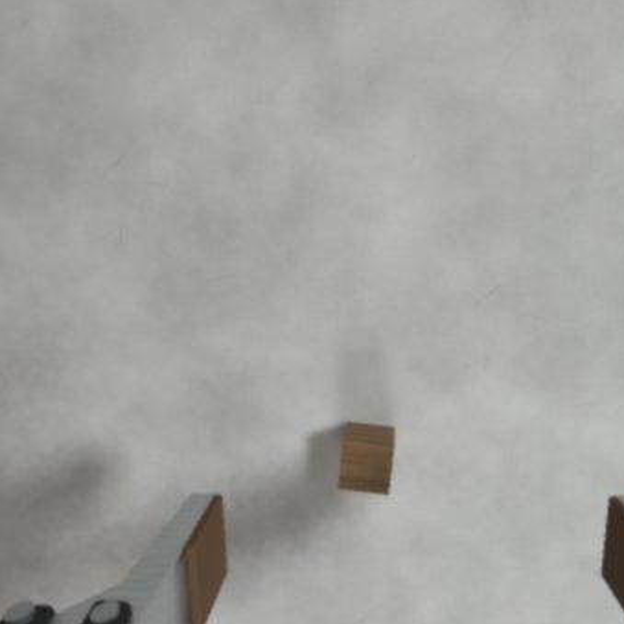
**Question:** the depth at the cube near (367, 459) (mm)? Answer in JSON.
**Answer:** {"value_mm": 197}

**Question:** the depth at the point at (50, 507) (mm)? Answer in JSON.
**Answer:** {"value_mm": 250}

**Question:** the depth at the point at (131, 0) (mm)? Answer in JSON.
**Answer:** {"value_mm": 208}

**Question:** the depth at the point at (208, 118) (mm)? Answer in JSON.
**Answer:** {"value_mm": 210}

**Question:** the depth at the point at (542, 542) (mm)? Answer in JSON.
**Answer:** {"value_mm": 211}

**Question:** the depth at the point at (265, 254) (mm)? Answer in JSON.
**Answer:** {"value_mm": 214}

